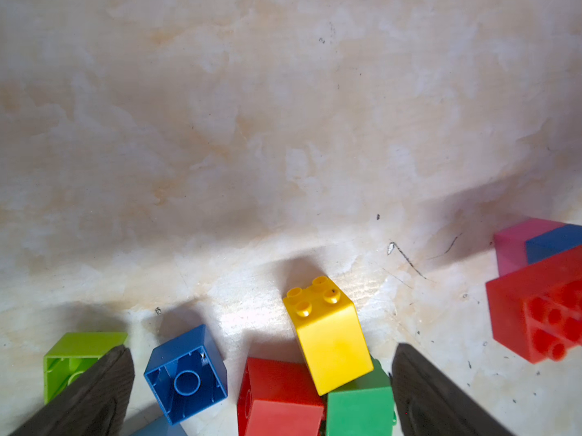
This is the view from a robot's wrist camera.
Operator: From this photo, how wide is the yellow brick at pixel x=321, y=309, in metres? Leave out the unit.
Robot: 0.031
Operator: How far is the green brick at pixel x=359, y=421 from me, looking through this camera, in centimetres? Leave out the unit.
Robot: 14.5
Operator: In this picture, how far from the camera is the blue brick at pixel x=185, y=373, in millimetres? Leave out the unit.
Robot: 143
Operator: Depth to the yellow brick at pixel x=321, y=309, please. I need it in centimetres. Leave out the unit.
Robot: 14.0
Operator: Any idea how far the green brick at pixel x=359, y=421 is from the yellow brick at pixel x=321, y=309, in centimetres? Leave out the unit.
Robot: 6.1
